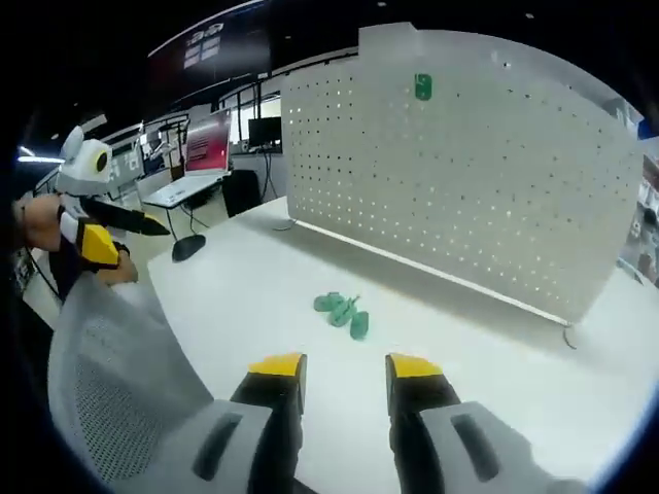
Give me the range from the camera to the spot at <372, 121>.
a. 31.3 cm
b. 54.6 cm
a.
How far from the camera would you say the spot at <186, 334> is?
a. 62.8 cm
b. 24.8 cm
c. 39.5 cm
b.
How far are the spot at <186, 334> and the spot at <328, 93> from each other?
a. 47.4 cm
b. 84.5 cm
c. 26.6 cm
a.
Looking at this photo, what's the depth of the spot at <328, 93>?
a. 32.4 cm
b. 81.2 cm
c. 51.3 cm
a.
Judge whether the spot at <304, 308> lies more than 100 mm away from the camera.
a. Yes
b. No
a.
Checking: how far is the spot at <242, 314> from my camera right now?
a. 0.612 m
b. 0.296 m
b.
